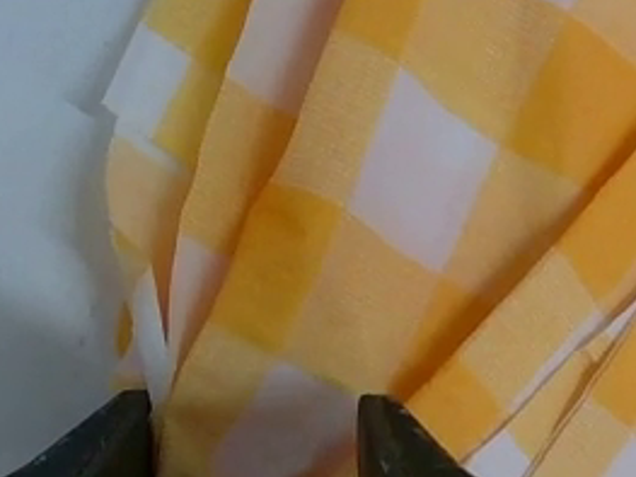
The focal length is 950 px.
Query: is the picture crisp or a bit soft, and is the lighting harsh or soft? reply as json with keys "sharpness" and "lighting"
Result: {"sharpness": "a bit soft", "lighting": "soft"}
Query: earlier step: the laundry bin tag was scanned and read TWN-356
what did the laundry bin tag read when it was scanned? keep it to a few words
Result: TWN-356
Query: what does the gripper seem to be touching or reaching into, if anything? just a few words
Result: yellow and white checkered fabric
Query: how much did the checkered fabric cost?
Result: i can't tell its price from a photo.
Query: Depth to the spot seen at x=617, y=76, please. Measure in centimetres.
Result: 16.9 centimetres.
